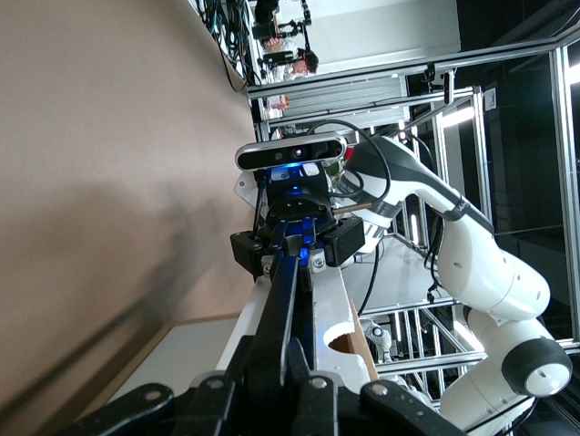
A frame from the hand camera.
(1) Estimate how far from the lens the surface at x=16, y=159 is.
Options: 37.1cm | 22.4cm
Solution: 22.4cm
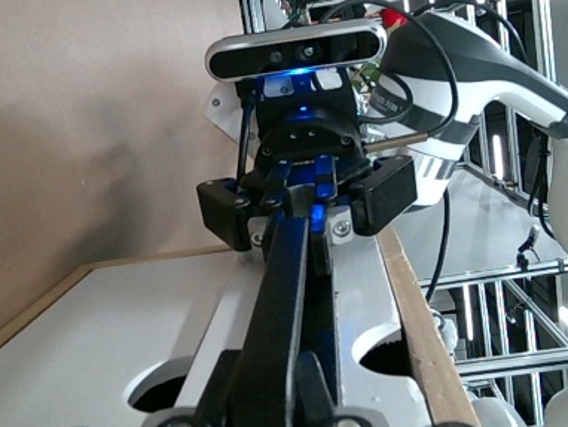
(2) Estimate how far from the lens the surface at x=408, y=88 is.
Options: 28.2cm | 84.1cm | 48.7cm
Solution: 48.7cm
